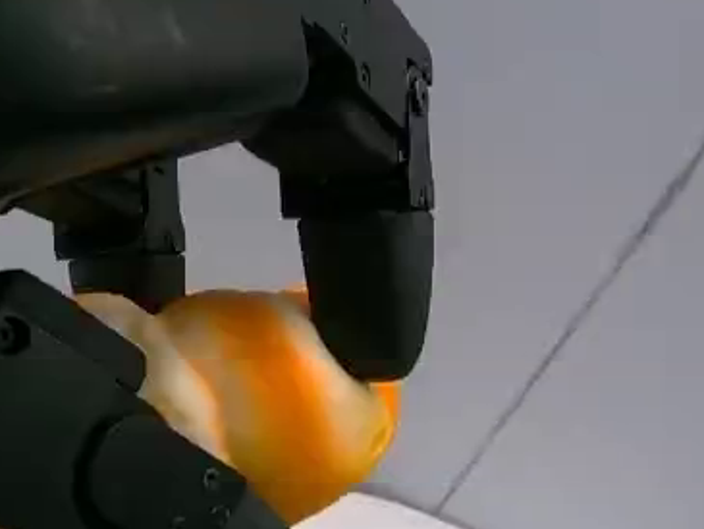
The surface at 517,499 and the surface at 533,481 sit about 16 mm from each other.
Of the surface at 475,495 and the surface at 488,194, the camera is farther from the surface at 475,495.
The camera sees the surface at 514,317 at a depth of 423 mm.
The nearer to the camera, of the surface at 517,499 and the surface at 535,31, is the surface at 535,31.
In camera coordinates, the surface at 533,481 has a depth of 462 mm.
